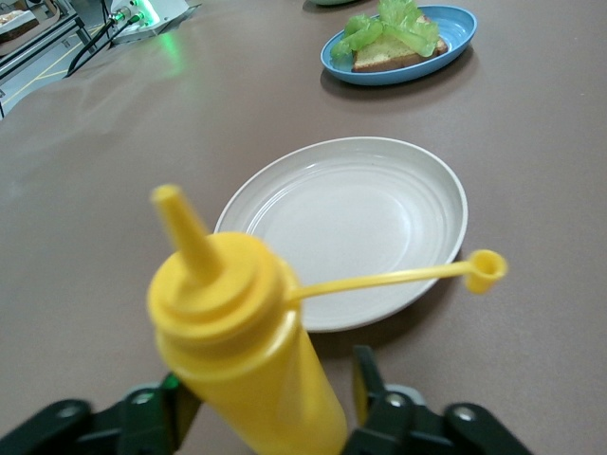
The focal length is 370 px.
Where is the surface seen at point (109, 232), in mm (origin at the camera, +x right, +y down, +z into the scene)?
(-213, 4, 395)

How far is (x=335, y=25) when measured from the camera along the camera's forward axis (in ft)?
2.087

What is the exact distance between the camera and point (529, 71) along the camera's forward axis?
1.281 ft

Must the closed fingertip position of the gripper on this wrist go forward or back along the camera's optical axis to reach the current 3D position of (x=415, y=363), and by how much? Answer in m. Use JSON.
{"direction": "forward", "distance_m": 0.055}

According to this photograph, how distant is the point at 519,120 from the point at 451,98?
7.9cm

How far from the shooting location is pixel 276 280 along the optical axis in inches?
4.17

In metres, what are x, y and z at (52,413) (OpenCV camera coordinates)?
(-0.071, 0.052, 0.103)

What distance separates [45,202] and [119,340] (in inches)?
11.72

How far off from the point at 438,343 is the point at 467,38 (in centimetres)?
36.8

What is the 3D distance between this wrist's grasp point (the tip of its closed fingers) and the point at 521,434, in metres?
0.128

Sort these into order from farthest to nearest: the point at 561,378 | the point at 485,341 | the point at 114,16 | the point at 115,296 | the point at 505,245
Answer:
the point at 114,16 → the point at 115,296 → the point at 505,245 → the point at 485,341 → the point at 561,378

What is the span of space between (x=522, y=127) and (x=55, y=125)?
2.437 feet

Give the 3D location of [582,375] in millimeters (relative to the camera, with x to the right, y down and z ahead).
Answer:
(147, 78, 193)

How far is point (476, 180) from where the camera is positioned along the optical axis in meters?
0.306

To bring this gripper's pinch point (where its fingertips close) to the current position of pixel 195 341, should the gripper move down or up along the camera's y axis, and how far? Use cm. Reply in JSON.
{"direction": "up", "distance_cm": 3.0}

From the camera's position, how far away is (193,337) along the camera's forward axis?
0.096 metres

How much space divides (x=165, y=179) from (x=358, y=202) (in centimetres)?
24.8

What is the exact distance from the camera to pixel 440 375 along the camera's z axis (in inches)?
8.30

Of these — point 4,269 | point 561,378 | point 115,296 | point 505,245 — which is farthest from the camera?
point 4,269

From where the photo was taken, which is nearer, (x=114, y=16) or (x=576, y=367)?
(x=576, y=367)

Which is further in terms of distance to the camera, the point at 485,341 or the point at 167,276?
the point at 485,341

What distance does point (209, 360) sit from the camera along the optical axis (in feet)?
0.331

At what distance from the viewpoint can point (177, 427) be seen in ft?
0.387

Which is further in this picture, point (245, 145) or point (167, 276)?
point (245, 145)

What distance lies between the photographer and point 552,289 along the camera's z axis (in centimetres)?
22.8

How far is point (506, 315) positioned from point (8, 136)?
868 mm

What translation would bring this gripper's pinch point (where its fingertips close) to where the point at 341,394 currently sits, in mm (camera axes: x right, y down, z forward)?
(32, 39, 54)
